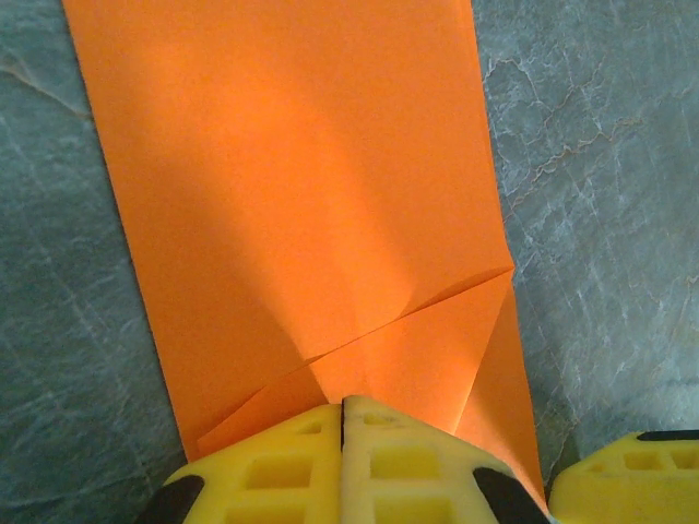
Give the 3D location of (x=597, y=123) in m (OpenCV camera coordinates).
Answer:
(0.095, -0.052, 0.160)

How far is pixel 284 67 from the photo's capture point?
8.7 cm

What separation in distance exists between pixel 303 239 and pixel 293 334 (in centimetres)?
2.0

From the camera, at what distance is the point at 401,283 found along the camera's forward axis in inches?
4.12

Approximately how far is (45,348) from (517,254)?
4.73 inches

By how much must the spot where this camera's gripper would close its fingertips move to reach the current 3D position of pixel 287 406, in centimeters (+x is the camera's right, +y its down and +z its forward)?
(-1.3, -0.5, -0.5)

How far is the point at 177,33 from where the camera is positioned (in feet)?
0.247

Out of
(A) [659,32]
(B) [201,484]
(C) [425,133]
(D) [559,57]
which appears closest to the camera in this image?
(B) [201,484]

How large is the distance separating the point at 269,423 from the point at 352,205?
0.049m

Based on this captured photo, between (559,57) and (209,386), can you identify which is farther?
(559,57)

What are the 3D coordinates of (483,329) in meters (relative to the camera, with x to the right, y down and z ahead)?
(0.040, 0.019, 0.122)

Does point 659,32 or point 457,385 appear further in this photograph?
point 659,32

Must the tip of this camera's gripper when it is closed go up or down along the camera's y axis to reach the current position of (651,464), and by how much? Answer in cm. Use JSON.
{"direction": "down", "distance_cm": 3.1}

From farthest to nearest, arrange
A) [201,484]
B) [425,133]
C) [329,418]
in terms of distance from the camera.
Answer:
[425,133] > [329,418] > [201,484]

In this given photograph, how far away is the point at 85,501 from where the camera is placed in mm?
68

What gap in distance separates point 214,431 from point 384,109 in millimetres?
79

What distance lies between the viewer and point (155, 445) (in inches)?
2.92

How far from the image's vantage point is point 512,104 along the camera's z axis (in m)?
0.130

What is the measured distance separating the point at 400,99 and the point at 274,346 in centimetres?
6.6

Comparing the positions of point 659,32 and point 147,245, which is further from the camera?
point 659,32

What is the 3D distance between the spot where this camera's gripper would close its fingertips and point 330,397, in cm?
0.7

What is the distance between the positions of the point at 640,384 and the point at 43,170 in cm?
21.9

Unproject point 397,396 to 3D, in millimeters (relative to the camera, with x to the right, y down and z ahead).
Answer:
(13, 33, 104)

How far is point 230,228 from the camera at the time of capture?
0.081 m

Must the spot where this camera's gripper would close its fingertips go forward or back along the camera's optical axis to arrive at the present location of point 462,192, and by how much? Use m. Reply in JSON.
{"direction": "forward", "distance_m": 0.023}

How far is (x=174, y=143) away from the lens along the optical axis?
0.247 feet

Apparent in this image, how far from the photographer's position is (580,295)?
6.03 inches
